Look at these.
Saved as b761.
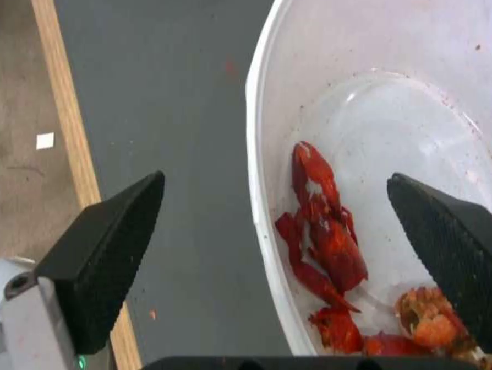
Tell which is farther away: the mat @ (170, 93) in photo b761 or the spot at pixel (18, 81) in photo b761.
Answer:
The spot at pixel (18, 81) in photo b761
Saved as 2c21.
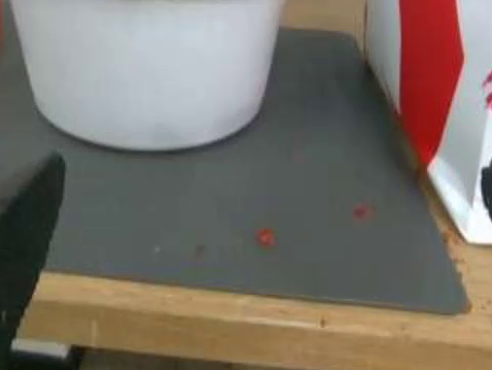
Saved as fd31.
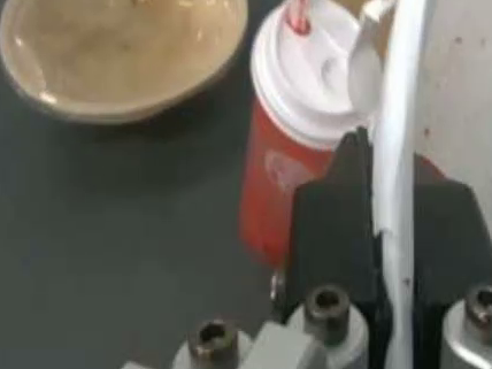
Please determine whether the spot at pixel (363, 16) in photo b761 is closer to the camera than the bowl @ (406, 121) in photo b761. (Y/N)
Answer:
Y
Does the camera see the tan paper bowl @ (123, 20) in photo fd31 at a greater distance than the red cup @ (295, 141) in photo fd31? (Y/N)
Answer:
Y
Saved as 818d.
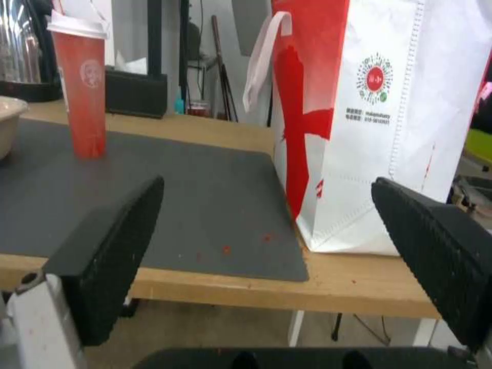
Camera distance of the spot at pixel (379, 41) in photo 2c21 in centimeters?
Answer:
Around 40.2 centimetres
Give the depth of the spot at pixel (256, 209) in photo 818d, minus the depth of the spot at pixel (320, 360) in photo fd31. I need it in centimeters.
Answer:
36.5 centimetres
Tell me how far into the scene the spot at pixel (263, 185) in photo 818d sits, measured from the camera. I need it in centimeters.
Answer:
Around 52.9 centimetres
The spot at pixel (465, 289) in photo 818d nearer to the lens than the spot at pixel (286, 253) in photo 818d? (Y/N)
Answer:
Y
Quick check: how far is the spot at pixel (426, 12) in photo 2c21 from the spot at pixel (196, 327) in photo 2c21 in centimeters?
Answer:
Around 20.7 centimetres
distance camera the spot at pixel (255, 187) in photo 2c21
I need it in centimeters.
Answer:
Around 33.5 centimetres
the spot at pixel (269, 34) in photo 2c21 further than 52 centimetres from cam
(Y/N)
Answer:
N
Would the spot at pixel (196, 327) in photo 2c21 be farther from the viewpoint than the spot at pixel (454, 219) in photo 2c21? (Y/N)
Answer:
N
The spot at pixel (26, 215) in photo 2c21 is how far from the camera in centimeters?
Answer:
Around 9.9 centimetres
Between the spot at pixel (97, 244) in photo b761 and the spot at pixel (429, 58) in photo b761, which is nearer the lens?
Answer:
The spot at pixel (97, 244) in photo b761
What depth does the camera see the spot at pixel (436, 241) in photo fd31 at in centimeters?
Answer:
Around 10.1 centimetres
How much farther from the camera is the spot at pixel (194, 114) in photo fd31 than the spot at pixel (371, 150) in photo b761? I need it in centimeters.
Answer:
34.8 centimetres
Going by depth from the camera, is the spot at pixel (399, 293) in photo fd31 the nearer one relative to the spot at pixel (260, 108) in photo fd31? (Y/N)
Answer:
Y
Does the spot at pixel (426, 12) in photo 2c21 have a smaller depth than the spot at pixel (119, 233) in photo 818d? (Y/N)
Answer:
N
